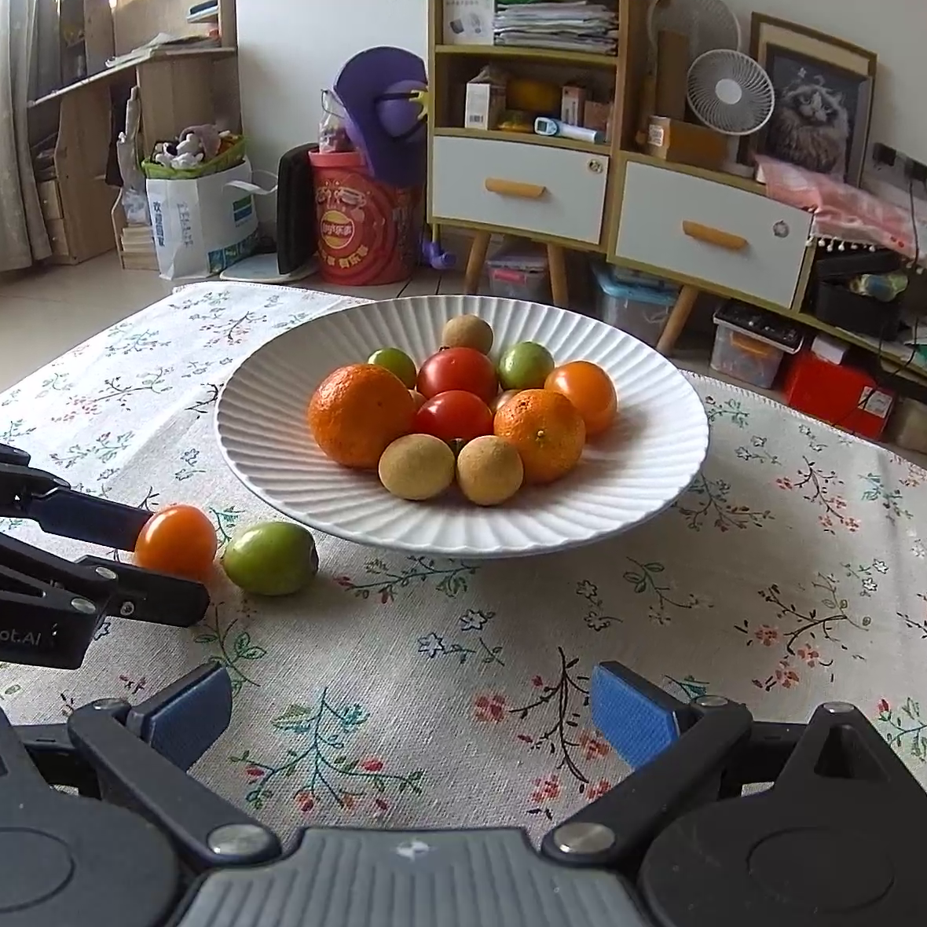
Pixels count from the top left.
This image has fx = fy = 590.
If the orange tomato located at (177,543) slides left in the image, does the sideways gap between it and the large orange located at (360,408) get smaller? No.
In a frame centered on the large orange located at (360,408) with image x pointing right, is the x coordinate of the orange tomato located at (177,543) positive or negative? Negative.
